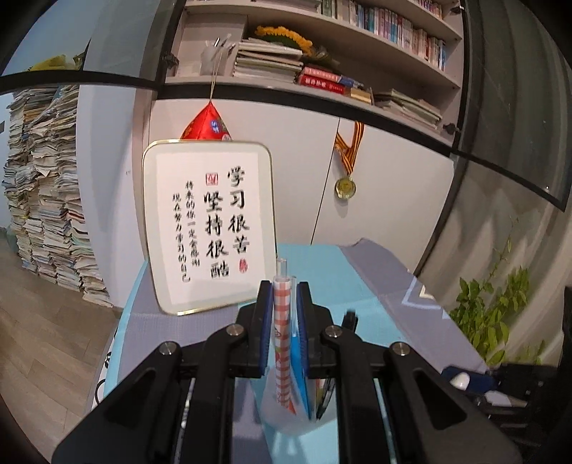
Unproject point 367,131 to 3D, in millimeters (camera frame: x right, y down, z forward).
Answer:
(235, -296, 560)

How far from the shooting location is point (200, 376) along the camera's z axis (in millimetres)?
53

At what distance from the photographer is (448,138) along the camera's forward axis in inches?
25.03

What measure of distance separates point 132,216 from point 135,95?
1.096 feet

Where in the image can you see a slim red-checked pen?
[281, 342]

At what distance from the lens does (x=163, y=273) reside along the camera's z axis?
0.259 meters

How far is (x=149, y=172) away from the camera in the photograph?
23.9 centimetres

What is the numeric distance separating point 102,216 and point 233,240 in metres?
0.522

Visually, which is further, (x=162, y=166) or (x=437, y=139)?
(x=437, y=139)

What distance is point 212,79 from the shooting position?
1.453ft

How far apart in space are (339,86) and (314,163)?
0.802 feet

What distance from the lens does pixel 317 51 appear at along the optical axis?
535 millimetres

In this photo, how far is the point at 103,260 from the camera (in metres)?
0.562

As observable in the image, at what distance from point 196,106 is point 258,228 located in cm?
39.2

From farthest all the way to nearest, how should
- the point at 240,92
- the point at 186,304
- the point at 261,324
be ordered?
the point at 240,92
the point at 186,304
the point at 261,324

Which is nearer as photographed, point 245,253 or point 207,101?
point 245,253

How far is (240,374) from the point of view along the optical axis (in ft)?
0.216

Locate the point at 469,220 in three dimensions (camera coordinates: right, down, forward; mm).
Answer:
(745, -50, 666)
